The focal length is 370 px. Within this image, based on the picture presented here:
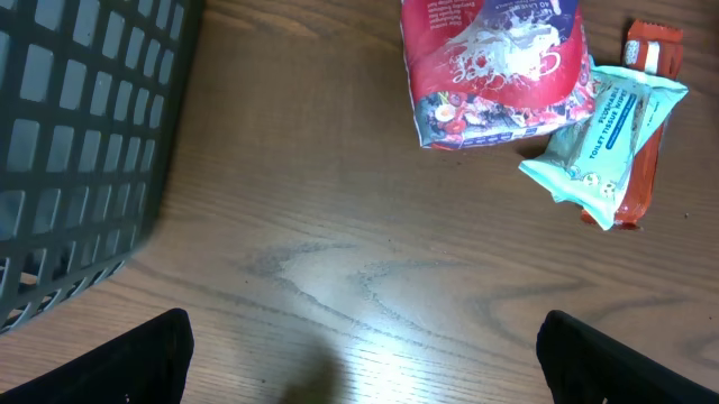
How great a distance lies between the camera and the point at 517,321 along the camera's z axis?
1.102 feet

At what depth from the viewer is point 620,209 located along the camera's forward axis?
30.2 cm

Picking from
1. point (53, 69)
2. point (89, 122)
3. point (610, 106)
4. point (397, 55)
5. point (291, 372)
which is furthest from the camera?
point (291, 372)

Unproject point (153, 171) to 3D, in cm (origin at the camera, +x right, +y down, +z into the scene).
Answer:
(-17.9, -2.7, 31.0)

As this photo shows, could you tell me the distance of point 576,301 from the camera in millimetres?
332

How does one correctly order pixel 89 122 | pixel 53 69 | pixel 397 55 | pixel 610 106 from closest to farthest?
pixel 53 69, pixel 89 122, pixel 610 106, pixel 397 55

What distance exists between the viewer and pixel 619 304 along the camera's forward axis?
1.081 feet

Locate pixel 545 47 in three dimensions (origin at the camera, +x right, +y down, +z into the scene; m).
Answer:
(0.132, -0.112, 0.261)

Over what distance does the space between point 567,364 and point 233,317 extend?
327mm

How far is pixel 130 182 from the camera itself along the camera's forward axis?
28.0 centimetres

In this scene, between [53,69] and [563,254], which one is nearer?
[53,69]

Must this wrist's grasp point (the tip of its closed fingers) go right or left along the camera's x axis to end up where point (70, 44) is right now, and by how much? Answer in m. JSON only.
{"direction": "left", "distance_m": 0.153}

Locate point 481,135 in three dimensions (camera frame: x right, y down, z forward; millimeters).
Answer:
(89, -51, 275)

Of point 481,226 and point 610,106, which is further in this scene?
point 481,226

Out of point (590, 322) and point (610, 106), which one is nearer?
point (610, 106)

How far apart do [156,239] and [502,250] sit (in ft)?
1.076

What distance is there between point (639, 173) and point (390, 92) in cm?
22.0

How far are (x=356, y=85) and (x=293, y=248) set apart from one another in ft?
0.530

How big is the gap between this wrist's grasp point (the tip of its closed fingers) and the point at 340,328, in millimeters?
266

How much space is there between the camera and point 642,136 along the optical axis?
10.84 inches

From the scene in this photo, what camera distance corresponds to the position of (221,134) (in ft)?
1.119

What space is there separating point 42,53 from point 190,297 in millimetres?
242

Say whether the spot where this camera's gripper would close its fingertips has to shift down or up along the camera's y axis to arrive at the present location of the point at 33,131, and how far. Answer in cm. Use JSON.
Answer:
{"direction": "up", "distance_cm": 6.9}

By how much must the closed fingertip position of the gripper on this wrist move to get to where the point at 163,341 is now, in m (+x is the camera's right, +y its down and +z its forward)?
(-0.047, 0.000, -0.008)

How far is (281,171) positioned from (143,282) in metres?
0.176

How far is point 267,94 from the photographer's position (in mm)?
337

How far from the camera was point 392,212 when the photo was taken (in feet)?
1.104
